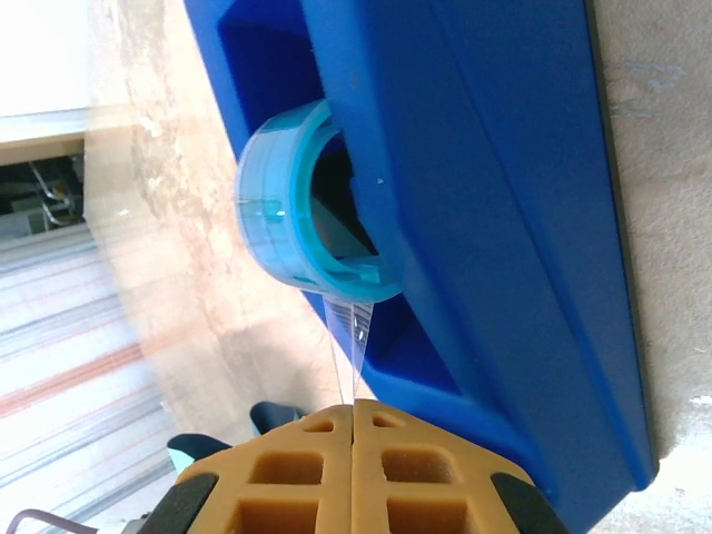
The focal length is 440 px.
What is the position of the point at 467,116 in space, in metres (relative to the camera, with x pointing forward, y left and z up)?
(0.072, -0.019, 0.024)

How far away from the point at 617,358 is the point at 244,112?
0.333ft

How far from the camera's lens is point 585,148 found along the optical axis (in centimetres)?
9.2

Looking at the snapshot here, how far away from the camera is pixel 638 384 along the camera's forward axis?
10.8 centimetres

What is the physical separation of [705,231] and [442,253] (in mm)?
66

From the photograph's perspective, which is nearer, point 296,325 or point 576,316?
point 576,316

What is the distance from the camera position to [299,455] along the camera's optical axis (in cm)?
7.2

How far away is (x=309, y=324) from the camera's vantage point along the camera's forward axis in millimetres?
251

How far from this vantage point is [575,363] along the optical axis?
0.09 m

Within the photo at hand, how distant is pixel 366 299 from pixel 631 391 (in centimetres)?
7.2

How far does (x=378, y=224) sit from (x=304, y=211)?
1.3cm

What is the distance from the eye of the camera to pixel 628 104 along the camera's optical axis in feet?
0.32

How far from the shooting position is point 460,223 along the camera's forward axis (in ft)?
0.24

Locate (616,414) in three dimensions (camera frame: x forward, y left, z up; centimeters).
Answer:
(10.2, -6.2, -3.5)

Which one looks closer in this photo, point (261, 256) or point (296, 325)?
point (261, 256)

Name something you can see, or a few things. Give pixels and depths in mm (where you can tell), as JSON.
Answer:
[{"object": "tape dispenser", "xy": [501, 223], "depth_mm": 78}, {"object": "roll", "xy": [292, 205], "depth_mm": 74}, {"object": "clear tape strip", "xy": [354, 345]}]

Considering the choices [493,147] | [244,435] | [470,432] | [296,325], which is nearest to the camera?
[493,147]

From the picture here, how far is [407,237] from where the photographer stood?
7.0 cm
